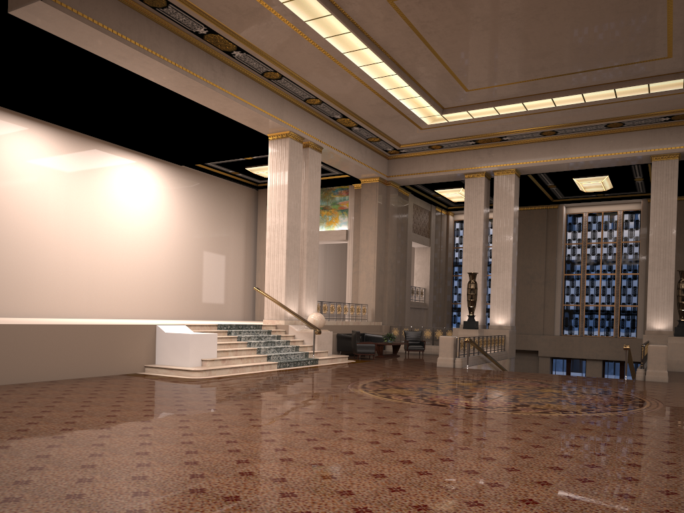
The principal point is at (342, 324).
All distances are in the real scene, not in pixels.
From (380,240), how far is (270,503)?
18443mm

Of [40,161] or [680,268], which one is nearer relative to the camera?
[40,161]

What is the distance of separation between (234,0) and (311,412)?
8.54 meters

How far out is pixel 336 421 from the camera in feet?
22.8

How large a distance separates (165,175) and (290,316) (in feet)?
24.1

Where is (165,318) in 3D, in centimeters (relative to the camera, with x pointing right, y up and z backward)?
(-604, 17, -2011)

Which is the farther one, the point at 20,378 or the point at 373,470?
the point at 20,378

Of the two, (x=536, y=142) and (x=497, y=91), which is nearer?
(x=497, y=91)

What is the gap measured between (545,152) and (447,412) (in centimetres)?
1410

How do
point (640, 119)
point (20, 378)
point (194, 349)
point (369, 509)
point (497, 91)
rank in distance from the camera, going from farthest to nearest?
point (640, 119), point (497, 91), point (194, 349), point (20, 378), point (369, 509)

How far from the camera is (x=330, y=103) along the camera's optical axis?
1658 cm

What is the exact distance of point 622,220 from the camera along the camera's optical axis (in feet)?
81.3

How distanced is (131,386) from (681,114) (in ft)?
53.7

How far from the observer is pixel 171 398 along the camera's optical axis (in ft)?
27.6

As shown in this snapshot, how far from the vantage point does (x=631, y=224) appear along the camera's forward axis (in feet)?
80.8

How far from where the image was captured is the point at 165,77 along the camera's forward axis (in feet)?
42.2

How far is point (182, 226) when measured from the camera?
20.7 metres

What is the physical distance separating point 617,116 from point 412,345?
9296 mm

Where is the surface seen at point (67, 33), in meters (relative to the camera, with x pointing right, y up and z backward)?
(-5.08, 5.39, -10.91)

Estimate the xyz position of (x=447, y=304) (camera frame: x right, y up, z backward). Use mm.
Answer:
(4985, 938, -27886)

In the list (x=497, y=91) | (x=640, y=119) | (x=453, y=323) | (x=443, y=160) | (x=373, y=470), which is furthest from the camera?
(x=453, y=323)

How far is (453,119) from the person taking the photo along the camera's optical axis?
17.8 meters

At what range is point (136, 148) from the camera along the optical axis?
18517mm
